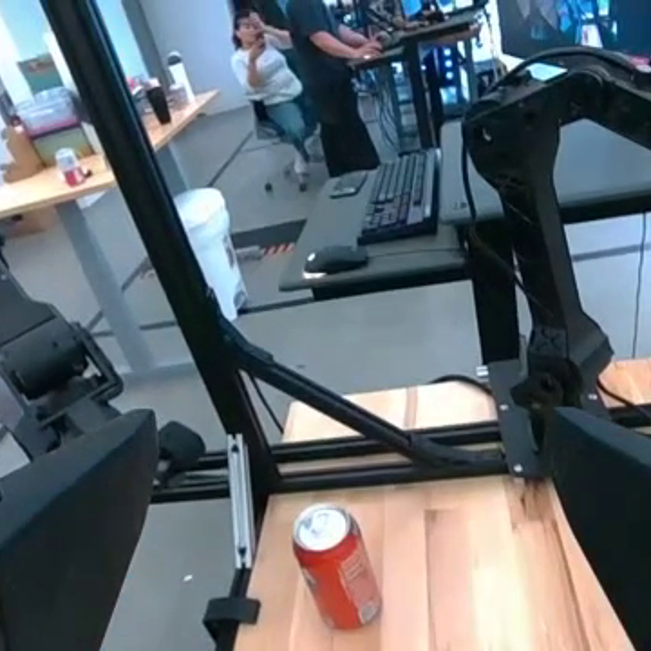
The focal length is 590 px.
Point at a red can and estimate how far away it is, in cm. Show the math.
Position in the image: (326, 536)
Opposite edges: (307, 578), (366, 553)
Span in pixels = sqrt((366 - 307)^2 + (578 - 553)^2) = 64 px
Actual span: about 6.0 cm
Distance = focal length * actual span / span in pixels = 590 * 6.0 / 64 = 55.3 cm
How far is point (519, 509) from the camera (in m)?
0.644
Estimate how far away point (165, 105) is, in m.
2.875
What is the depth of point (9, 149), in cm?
248.2
